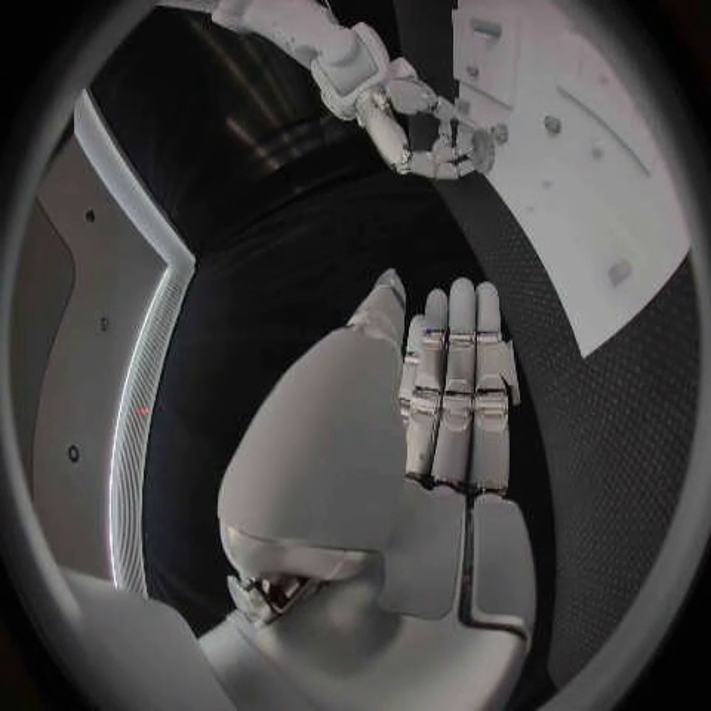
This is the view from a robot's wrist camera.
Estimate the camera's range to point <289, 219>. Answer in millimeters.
around 1286 millimeters
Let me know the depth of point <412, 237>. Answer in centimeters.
around 92.2 centimeters
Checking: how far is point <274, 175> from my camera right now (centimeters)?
around 127.3 centimeters
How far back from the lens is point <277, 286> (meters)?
around 0.995 meters
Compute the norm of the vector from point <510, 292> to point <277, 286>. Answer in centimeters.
around 101.6 centimeters
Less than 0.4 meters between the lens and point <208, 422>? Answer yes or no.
no
